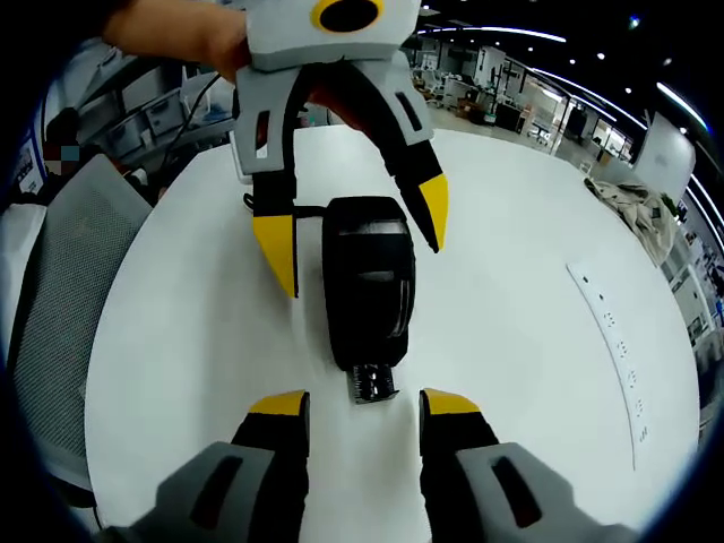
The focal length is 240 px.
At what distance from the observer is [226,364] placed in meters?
0.143

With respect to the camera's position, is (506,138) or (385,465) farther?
(506,138)

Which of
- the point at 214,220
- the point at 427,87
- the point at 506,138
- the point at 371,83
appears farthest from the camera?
the point at 427,87

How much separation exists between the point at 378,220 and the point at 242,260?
0.152 metres

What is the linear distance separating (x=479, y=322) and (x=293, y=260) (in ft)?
0.474

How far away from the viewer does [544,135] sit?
3311 millimetres

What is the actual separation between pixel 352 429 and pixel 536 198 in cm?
41.9

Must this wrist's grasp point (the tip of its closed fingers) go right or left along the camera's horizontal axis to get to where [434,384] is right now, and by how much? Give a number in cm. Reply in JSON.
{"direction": "right", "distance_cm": 4.2}

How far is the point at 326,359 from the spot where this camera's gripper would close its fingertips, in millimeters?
42

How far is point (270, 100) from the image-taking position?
86mm

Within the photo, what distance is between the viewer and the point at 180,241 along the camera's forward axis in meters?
0.218

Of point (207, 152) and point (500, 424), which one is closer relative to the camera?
point (500, 424)

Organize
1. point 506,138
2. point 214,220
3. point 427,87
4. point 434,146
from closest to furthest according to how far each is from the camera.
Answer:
point 214,220 < point 434,146 < point 506,138 < point 427,87

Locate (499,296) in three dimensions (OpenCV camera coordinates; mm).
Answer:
(118, 15, 188)

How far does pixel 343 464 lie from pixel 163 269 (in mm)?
253

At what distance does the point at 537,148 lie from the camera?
2.942m

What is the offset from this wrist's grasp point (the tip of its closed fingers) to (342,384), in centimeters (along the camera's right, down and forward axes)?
(-1.9, 0.5, 1.7)

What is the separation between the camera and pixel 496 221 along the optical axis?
0.257m

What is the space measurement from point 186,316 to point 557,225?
18.58 inches

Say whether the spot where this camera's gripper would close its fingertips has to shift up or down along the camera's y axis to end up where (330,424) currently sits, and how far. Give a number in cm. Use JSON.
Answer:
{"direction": "down", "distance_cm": 2.7}

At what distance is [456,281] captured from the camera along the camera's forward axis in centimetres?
19.7

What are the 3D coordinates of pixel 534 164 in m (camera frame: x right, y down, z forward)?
(0.415, -0.283, 0.432)

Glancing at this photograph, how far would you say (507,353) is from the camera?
0.156m

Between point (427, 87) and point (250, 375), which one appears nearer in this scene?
point (250, 375)

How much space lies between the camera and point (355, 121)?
12.2cm

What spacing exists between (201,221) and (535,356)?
0.377 metres

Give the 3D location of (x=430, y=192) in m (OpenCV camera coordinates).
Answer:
(0.035, -0.047, 0.120)
